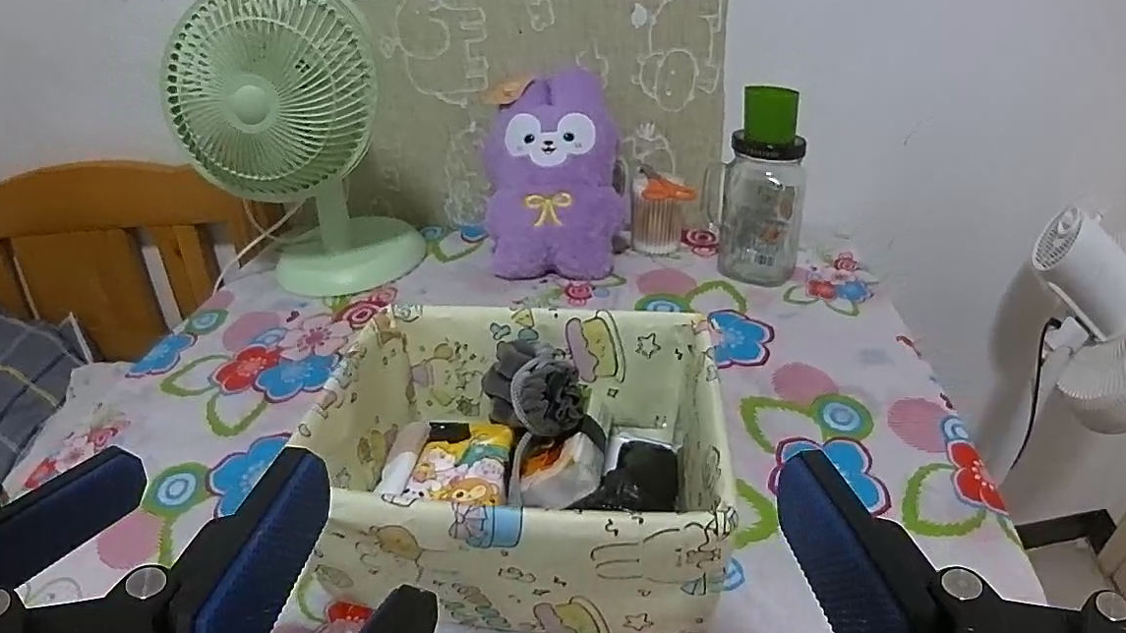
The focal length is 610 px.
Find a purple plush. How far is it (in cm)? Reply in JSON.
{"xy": [554, 213], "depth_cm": 57.1}
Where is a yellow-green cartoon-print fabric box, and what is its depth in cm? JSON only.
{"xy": [499, 568], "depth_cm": 23.0}
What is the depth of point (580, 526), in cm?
21.3
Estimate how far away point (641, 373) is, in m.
0.35
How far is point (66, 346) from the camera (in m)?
0.80
